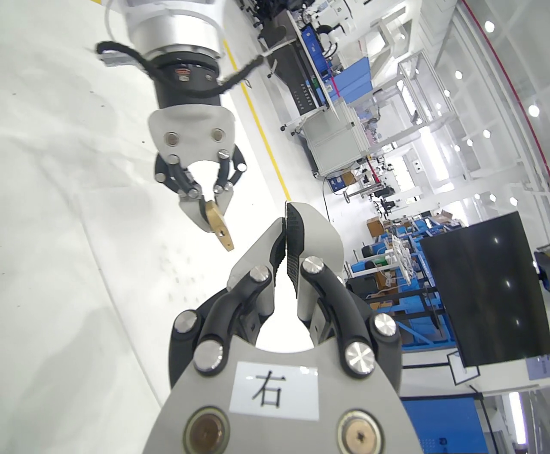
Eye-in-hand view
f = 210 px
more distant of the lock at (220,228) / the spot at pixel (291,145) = The spot at pixel (291,145).
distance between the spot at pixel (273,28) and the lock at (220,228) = 15.5 feet.
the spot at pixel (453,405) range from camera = 7.5 feet.
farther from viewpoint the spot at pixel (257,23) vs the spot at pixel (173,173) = The spot at pixel (257,23).
